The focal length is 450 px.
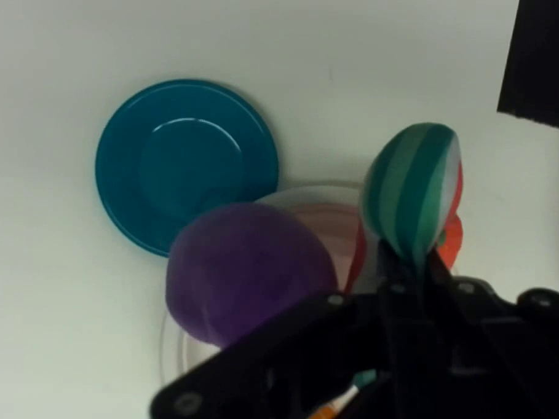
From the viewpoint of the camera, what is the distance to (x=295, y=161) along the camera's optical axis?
27.0cm

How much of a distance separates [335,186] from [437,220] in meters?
0.123

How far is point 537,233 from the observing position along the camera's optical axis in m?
0.275

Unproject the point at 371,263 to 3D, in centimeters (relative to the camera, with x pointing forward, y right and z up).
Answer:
(15.9, 3.3, -1.9)

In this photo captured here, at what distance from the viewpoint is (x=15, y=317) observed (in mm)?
264

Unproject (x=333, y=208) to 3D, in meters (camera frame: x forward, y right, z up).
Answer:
(0.268, 0.032, 0.001)

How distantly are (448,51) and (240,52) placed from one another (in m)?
0.129

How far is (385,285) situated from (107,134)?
0.627ft

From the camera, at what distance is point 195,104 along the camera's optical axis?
0.260m

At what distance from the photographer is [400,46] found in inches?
10.78

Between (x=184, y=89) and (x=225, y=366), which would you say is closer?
(x=225, y=366)

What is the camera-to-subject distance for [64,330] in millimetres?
264

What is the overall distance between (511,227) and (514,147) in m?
0.051

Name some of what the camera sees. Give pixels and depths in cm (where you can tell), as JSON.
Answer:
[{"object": "blue round plate", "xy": [170, 155], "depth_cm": 26.2}, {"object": "purple plushie", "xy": [245, 266]}]

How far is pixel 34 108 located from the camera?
26.5cm

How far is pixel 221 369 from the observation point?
0.096 m

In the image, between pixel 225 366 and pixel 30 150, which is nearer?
pixel 225 366
